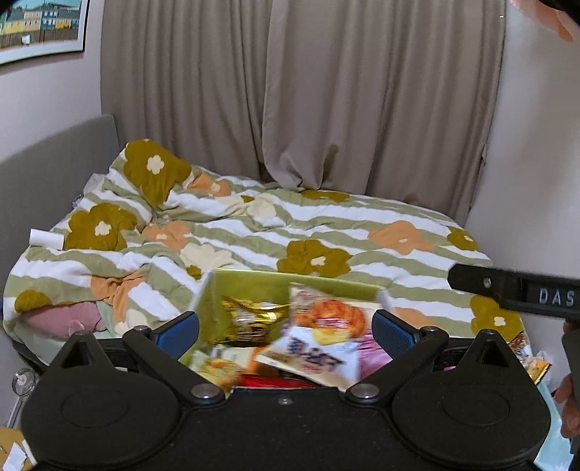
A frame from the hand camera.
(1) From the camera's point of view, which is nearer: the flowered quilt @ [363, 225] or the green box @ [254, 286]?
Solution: The green box.
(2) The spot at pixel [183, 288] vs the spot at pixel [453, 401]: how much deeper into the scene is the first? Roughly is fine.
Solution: 622 mm.
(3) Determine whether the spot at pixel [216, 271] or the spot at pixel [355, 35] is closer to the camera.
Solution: The spot at pixel [216, 271].
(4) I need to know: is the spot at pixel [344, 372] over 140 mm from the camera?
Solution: Yes.
